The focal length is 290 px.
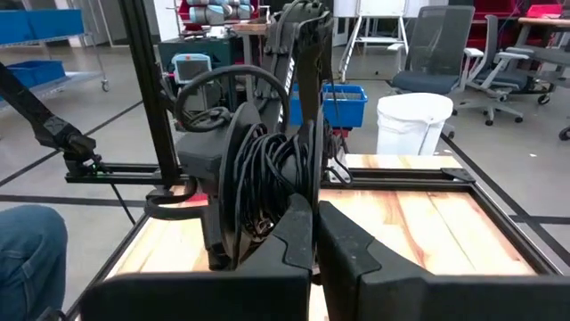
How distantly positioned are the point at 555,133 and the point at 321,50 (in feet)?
11.194

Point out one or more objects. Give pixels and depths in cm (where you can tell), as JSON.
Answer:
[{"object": "black spool", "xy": [259, 178], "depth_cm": 13.1}, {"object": "spool flange", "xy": [318, 160]}]

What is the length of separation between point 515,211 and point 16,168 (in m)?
3.608

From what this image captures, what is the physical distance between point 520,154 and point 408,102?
1.423 m

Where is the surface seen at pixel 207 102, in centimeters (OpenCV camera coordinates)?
(-72.1, -54.6, 263.9)

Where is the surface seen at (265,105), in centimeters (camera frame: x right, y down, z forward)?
(-2.7, -7.3, 37.7)

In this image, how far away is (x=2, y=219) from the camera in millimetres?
598

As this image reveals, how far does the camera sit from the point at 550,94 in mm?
3550

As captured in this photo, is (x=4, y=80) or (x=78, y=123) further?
(x=78, y=123)

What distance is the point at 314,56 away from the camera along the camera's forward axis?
1.517 feet

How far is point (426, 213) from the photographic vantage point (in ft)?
2.004

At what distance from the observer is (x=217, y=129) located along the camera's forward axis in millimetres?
280

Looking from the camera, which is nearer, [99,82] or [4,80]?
[4,80]

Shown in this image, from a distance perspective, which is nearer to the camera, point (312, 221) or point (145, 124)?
point (312, 221)

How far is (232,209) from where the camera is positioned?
0.129 meters

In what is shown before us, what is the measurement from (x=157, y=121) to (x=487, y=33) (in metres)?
3.540

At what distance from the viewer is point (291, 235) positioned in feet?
0.242

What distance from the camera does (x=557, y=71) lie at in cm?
319.5
